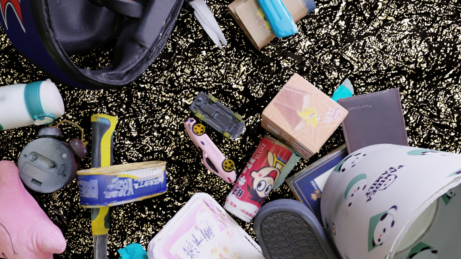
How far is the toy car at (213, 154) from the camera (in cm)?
59.9
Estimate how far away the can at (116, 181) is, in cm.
55.8
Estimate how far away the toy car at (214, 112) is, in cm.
60.8
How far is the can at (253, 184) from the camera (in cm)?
60.4
